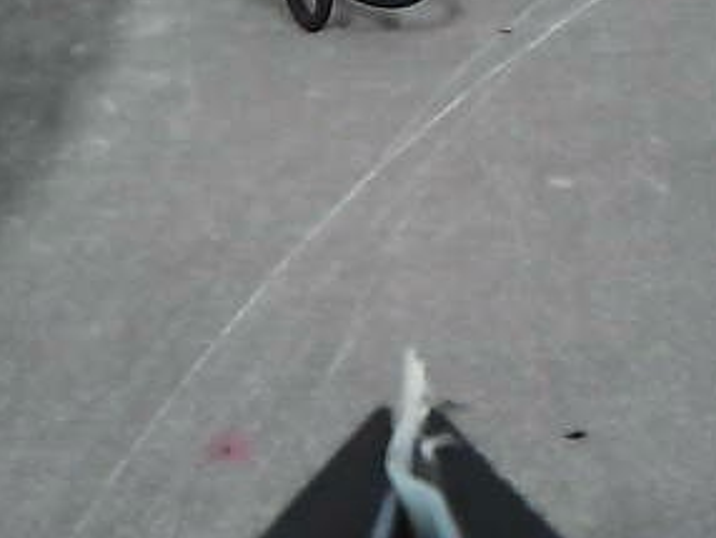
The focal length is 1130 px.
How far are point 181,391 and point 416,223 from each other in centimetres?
9.9

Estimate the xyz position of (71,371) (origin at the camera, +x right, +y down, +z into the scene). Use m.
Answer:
(-0.079, 0.028, 0.320)

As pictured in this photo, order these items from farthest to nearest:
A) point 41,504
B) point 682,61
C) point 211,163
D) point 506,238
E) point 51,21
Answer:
point 51,21 → point 682,61 → point 211,163 → point 506,238 → point 41,504

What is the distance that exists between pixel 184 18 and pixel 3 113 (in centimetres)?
10.0

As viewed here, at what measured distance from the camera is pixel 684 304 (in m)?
0.321

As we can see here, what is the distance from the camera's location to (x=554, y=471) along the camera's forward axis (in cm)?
27.5

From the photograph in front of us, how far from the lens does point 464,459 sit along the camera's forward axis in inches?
4.44

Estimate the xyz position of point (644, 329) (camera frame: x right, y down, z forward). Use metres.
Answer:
(0.080, 0.017, 0.314)

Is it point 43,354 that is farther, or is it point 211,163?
point 211,163

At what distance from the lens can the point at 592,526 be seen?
10.26 inches

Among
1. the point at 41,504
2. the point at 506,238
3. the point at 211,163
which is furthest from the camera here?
the point at 211,163

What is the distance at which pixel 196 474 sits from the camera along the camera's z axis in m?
0.285

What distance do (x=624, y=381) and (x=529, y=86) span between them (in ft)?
0.553

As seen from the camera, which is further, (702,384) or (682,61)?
(682,61)

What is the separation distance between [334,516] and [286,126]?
33.4 centimetres

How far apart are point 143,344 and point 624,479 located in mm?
140

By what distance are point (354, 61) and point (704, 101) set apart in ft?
0.466

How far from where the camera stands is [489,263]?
0.344 metres

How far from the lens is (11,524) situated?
277mm

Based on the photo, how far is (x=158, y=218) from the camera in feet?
1.244

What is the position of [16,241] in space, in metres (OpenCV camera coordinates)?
(-0.111, -0.009, 0.374)

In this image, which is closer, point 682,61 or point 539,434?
point 539,434

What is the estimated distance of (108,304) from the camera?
1.129 feet
